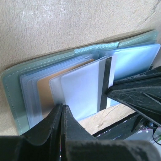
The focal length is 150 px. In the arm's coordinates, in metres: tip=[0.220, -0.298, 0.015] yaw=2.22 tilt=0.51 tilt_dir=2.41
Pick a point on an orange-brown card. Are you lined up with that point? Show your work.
Orange-brown card: at (43, 89)
Where the gripper would land: (56, 99)
Offset right in the picture ≈ -0.015 m
Offset up in the picture ≈ 0.029 m
Picture right, in the arm's axes = (cos(yaw), sin(yaw)) = (cos(2.22), sin(2.22)) = (-0.605, 0.797)
Picture up, in the arm's axes = (-sin(yaw), cos(yaw)) = (-0.797, -0.605)
Move = offset right * picture right + offset up * picture up = -0.015 * (-0.605, 0.797) + 0.029 * (-0.797, -0.605) = (-0.014, -0.030) m
Target = tip + move = (0.220, -0.298) + (-0.014, -0.030) = (0.206, -0.328) m
Distance to move = sqrt((-0.014)^2 + (-0.030)^2) = 0.033 m
Lined up (within 0.02 m)? 0.033 >= 0.02, so no
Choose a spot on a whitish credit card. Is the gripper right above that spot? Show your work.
Whitish credit card: at (81, 89)
Where the gripper would land: (56, 99)
Offset right in the picture ≈ 0.022 m
Offset up in the picture ≈ 0.013 m
Picture right, in the arm's axes = (cos(yaw), sin(yaw)) = (cos(2.22), sin(2.22)) = (-0.605, 0.797)
Picture up, in the arm's axes = (-sin(yaw), cos(yaw)) = (-0.797, -0.605)
Move = offset right * picture right + offset up * picture up = 0.022 * (-0.605, 0.797) + 0.013 * (-0.797, -0.605) = (-0.024, 0.010) m
Target = tip + move = (0.220, -0.298) + (-0.024, 0.010) = (0.196, -0.288) m
Distance to move = sqrt((-0.024)^2 + 0.010^2) = 0.026 m
Lined up (within 0.02 m)? 0.026 >= 0.02, so no
